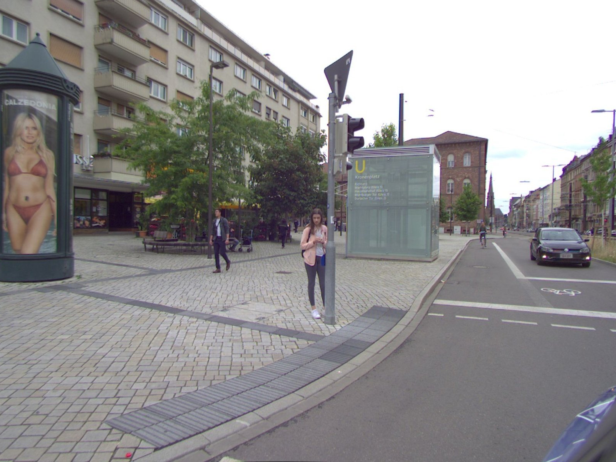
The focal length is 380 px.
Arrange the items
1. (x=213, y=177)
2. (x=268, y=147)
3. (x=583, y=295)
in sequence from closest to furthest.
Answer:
(x=583, y=295)
(x=213, y=177)
(x=268, y=147)

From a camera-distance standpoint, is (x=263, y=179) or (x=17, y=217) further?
(x=263, y=179)

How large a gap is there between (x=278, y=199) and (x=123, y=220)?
48.8 ft

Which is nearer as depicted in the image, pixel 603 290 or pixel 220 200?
pixel 603 290

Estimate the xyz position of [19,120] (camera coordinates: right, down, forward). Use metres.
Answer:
(-6.14, -2.27, 7.70)

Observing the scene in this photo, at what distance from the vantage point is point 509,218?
7490cm

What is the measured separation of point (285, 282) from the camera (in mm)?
9433

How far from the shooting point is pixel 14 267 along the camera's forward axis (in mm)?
7690

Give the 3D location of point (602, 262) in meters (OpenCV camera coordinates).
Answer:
(11.60, 1.21, 15.95)

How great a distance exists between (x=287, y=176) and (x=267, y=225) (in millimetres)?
3956

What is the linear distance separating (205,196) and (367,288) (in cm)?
891

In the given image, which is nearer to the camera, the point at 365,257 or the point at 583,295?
the point at 583,295

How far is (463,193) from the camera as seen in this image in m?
59.5

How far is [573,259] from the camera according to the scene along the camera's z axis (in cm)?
1483

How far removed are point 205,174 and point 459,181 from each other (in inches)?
2628

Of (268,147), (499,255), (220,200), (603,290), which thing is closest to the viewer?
(603,290)

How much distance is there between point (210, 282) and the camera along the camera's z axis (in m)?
9.07

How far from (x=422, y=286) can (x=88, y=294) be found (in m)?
7.21

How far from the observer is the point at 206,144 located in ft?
49.8

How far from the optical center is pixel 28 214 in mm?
7813

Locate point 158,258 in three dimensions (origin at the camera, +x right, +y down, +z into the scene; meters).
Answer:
(-5.30, 0.94, 13.21)

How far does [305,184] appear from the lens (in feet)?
82.6

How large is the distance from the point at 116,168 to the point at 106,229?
4.26m
